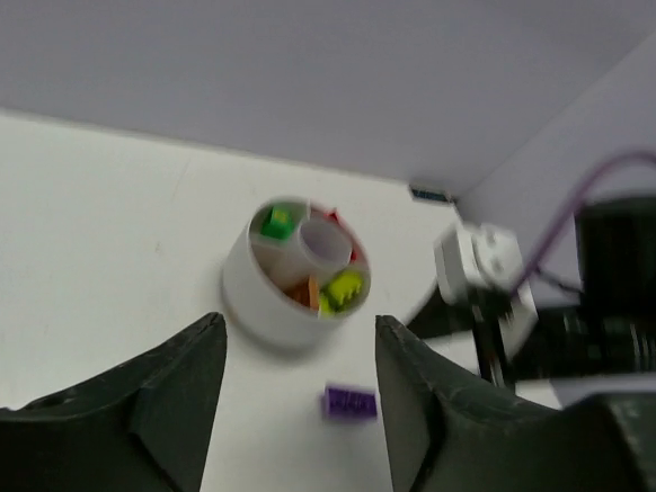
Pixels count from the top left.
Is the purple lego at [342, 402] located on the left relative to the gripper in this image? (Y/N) N
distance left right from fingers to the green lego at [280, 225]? 3.3 centimeters to the left
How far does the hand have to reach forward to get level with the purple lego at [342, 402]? approx. 11.2 centimeters
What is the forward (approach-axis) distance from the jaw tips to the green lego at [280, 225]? approx. 25.1 centimeters
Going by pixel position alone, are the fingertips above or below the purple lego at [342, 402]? above
